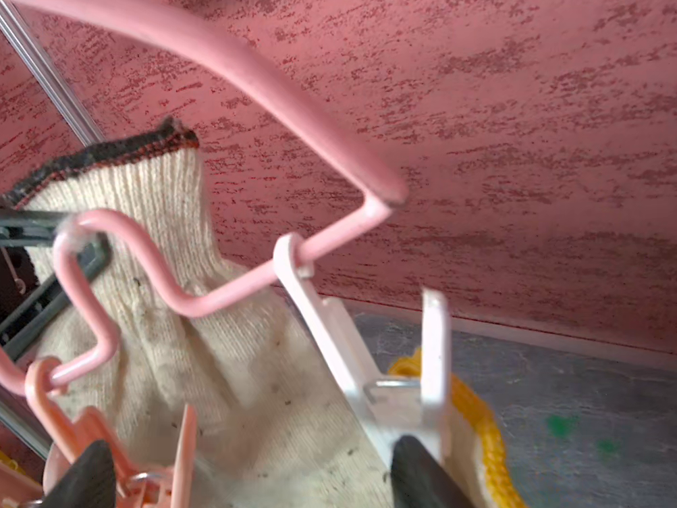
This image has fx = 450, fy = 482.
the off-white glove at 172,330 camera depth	147mm.
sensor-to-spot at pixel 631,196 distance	433mm.
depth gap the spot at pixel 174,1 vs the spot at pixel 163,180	363mm.
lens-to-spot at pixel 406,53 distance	423mm.
